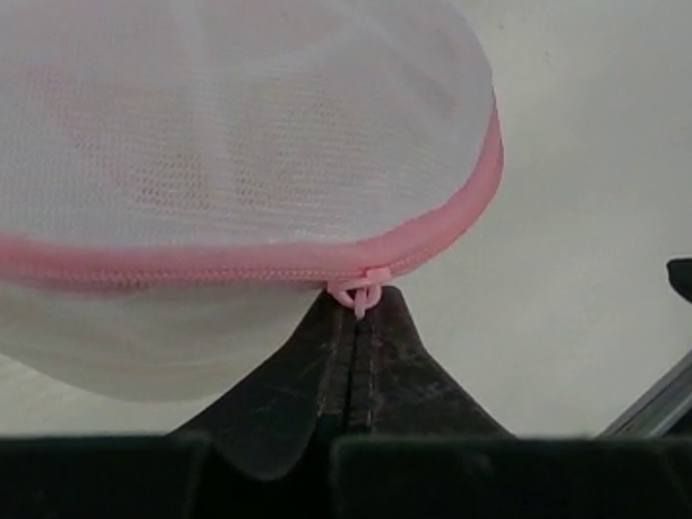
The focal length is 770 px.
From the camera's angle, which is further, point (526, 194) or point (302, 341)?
point (526, 194)

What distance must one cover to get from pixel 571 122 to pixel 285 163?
322 millimetres

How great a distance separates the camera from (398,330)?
0.377 ft

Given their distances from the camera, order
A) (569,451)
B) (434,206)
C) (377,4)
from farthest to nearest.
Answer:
1. (377,4)
2. (434,206)
3. (569,451)

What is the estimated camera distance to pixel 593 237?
45.4 cm

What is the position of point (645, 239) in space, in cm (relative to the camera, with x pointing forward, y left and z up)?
(49.0, -19.6, 1.3)

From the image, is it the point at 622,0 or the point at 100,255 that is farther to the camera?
the point at 622,0

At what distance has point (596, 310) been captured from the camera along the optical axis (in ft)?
1.524

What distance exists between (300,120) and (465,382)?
0.885 feet

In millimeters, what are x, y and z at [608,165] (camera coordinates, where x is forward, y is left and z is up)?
(456, -160, 57)

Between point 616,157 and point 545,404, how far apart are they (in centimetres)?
15.6

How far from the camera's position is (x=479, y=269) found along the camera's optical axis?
394 millimetres

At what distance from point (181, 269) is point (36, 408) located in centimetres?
16.9

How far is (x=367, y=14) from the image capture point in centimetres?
18.1

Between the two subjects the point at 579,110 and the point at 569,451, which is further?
the point at 579,110

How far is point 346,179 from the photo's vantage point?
142mm

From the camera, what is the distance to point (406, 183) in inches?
5.55

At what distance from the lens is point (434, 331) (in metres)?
0.379

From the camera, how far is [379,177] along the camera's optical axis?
142 millimetres

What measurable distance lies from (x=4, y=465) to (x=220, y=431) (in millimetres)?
45

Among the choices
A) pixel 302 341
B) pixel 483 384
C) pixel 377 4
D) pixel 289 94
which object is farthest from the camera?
pixel 483 384

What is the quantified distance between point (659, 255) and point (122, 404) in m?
0.367

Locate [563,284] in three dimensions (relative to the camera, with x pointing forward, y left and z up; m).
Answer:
(0.440, -0.127, -0.015)
